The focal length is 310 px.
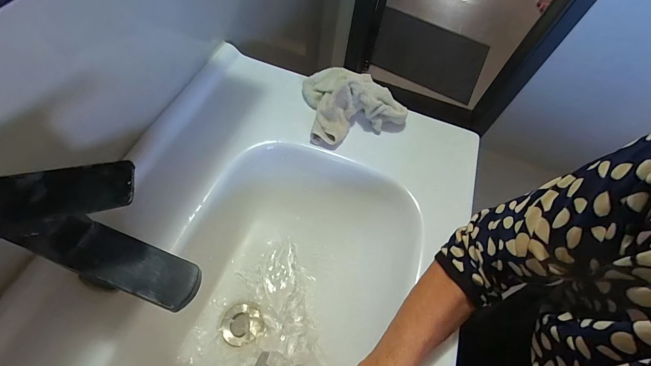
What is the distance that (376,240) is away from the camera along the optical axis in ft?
1.64

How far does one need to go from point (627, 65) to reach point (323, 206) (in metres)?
1.37

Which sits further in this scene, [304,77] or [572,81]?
[572,81]

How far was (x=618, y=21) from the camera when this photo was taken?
3.306ft

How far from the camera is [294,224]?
0.52 m

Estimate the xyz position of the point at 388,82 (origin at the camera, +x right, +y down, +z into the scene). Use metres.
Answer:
(0.341, -0.548, 1.680)

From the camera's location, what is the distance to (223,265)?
1.633 ft

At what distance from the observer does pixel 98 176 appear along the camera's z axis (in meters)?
0.24

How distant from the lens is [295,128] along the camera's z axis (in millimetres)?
551

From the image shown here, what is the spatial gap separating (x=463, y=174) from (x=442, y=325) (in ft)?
1.08

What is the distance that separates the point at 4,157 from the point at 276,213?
0.32m

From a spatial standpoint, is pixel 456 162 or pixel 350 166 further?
pixel 456 162

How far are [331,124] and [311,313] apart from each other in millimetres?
297

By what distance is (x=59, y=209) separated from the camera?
0.731 feet

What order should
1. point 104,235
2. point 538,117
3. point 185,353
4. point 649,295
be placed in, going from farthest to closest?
1. point 538,117
2. point 185,353
3. point 104,235
4. point 649,295

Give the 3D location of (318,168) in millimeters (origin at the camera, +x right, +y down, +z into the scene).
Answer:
(-12, -24, 494)

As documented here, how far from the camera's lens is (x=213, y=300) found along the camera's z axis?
1.565 feet

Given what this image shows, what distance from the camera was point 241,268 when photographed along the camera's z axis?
50.4cm

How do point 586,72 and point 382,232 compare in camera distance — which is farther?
point 586,72

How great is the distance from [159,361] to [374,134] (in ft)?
1.49

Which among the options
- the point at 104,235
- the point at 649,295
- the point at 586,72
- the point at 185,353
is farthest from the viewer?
the point at 586,72

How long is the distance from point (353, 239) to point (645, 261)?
1.170ft

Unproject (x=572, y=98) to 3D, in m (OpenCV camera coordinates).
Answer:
(1.018, -0.348, 1.266)
